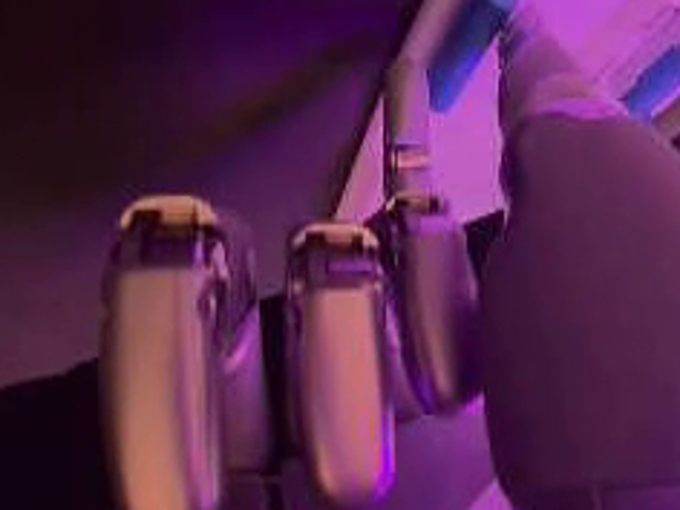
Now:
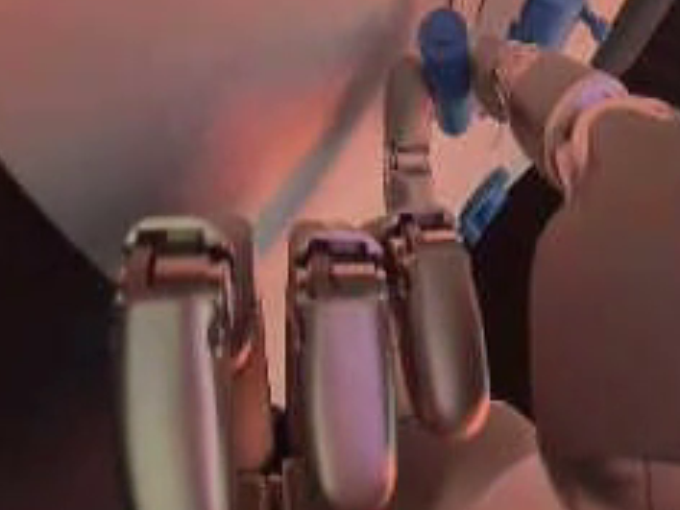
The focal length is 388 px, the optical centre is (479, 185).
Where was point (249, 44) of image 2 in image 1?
out of view
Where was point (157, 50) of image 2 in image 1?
out of view
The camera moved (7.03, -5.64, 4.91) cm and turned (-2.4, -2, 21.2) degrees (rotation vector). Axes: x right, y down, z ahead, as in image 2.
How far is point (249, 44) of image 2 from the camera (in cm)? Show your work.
Match in image 1: out of view, so can't triangulate
Estimated depth ≈ 8.3 cm
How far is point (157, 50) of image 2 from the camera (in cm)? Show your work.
Match in image 1: out of view, so can't triangulate
Estimated depth ≈ 6.3 cm
